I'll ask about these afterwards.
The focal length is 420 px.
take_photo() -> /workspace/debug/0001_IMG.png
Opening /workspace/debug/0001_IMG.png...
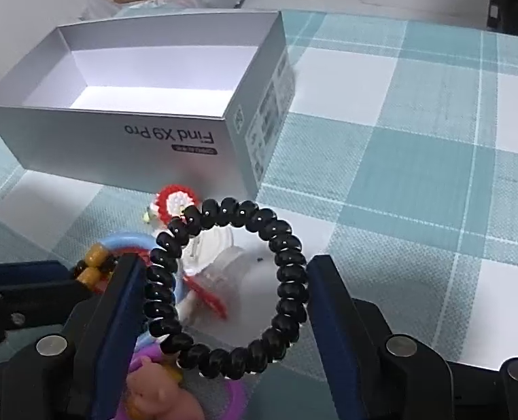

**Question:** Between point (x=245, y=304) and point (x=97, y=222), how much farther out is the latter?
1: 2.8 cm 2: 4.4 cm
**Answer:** 2

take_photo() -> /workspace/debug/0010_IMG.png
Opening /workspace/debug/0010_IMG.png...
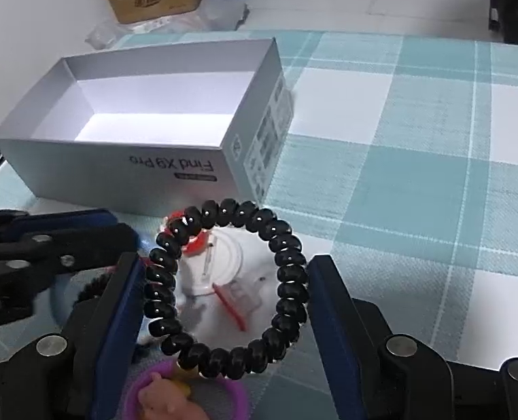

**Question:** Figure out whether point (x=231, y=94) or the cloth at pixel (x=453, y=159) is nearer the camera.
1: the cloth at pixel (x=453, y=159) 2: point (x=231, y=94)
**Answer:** 1

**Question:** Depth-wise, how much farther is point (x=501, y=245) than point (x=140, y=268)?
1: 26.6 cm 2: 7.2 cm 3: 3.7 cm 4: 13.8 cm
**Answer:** 2

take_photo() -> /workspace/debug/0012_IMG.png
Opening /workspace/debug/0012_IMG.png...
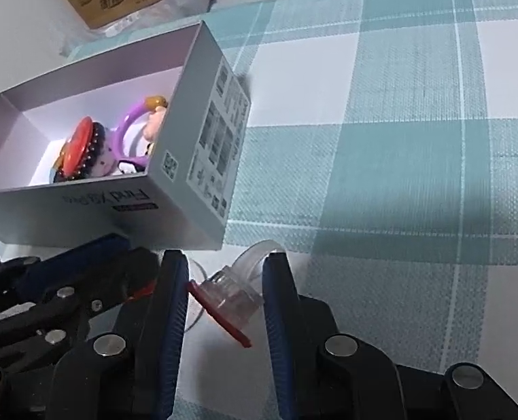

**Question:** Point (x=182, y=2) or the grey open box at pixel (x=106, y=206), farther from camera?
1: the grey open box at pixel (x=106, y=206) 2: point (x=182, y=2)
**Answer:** 2

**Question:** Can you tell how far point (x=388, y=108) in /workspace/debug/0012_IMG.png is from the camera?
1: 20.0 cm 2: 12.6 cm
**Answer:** 1

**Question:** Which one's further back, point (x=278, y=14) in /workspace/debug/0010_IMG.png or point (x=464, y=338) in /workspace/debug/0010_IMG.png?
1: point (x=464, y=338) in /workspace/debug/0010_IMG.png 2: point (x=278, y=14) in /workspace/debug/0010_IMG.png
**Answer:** 2

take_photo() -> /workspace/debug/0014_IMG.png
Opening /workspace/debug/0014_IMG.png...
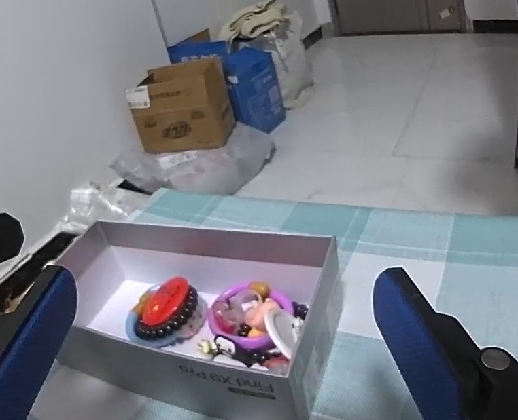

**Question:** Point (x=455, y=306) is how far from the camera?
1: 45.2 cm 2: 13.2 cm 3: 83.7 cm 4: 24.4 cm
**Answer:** 4

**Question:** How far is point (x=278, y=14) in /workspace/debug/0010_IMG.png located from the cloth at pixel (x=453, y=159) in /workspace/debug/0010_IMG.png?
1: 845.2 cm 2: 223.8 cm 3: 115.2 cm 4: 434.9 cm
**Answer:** 3

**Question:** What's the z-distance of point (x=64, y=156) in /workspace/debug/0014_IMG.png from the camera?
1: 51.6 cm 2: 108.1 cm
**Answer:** 2

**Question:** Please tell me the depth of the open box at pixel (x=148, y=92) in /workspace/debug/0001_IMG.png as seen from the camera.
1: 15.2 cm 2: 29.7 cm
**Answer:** 2

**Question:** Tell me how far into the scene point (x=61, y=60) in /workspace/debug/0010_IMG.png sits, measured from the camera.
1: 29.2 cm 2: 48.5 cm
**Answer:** 1

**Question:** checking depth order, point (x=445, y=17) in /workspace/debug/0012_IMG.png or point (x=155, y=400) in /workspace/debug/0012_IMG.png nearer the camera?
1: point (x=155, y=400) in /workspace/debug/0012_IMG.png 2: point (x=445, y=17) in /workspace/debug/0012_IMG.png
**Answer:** 1

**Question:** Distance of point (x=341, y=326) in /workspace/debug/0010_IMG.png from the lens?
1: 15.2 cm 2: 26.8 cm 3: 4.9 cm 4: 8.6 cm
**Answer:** 4

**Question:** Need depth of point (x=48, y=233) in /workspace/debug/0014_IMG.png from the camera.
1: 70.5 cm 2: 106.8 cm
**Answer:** 2

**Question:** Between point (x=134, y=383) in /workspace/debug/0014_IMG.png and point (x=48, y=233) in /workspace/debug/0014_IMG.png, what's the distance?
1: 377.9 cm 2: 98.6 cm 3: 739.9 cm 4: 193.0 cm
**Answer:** 2

